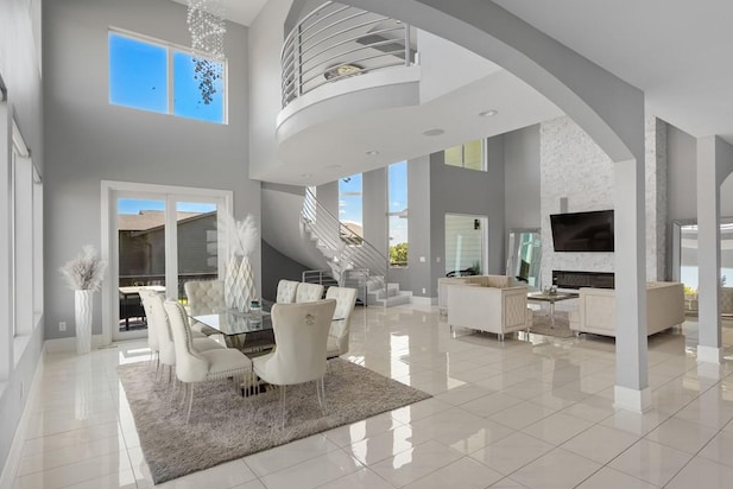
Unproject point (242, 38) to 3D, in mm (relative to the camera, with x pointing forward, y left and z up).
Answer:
(7917, 2384, 3977)

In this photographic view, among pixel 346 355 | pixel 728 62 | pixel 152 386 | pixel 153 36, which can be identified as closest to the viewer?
pixel 728 62

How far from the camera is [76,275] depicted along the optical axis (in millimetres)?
5782

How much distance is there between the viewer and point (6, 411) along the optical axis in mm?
2713

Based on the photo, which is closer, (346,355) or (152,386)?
(152,386)

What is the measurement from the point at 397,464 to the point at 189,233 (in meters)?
5.90

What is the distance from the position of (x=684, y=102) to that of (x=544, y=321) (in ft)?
16.4

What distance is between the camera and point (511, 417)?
11.6ft

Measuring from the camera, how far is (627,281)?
3.73m

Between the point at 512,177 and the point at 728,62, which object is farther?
the point at 512,177

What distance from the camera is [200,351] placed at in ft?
12.7

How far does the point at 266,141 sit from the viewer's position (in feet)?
23.5

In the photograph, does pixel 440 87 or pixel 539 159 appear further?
pixel 539 159

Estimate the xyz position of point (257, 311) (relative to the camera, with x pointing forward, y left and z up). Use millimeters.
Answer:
(4634, 1235, -758)

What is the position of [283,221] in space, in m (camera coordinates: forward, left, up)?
(9.06, 1.84, 0.51)

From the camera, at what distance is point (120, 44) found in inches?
269

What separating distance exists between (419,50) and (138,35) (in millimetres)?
5326

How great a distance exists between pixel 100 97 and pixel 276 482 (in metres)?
6.61

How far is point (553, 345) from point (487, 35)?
513cm

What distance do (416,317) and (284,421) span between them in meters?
5.50

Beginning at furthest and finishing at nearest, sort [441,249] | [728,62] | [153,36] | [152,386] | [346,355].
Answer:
[441,249] → [153,36] → [346,355] → [152,386] → [728,62]

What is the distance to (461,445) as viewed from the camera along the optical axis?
301cm

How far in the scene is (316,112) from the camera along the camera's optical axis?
16.7 feet
